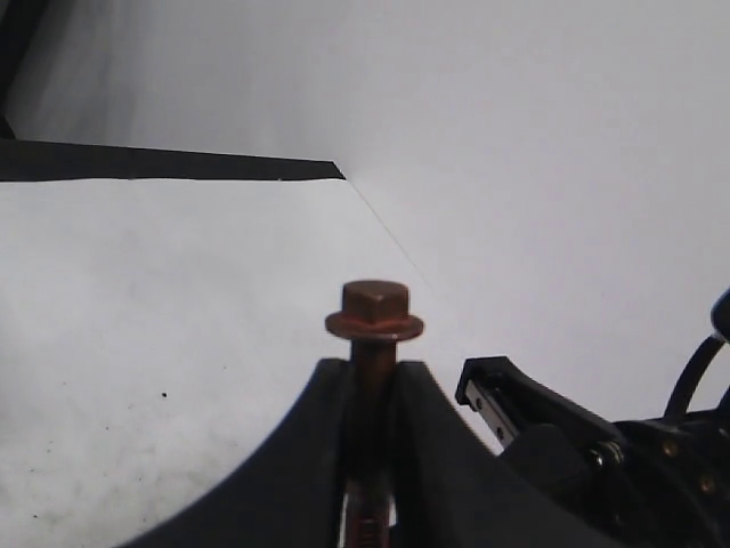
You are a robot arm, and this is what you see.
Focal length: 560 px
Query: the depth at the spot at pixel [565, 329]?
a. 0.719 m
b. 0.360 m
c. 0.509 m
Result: a
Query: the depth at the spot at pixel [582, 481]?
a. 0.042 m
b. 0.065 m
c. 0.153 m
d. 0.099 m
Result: c
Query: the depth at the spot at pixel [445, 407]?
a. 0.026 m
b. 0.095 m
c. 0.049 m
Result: b
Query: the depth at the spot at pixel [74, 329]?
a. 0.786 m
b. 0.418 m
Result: b
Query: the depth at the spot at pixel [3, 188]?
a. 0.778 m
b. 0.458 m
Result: b
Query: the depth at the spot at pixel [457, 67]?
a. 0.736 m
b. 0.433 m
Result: a
